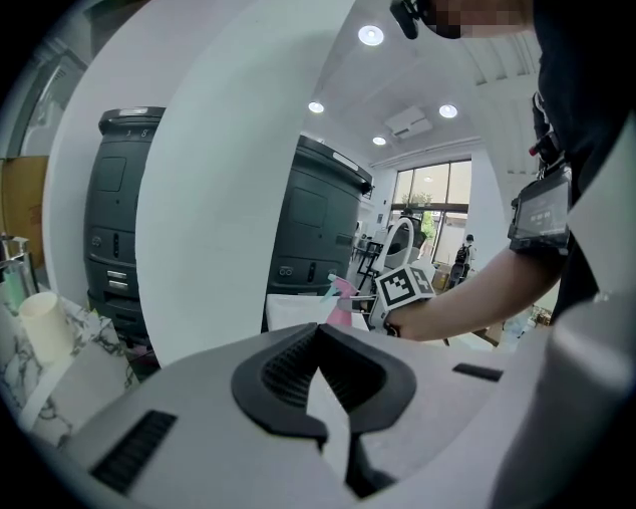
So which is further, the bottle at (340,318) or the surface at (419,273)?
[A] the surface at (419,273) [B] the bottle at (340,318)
[B]
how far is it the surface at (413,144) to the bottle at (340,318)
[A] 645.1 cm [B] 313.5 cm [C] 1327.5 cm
[A]
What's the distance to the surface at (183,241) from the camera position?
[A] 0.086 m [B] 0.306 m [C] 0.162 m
[C]
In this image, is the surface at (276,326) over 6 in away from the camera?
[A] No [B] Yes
[B]
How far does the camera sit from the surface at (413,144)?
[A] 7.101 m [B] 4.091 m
[B]
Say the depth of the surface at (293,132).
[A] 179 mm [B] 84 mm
[A]
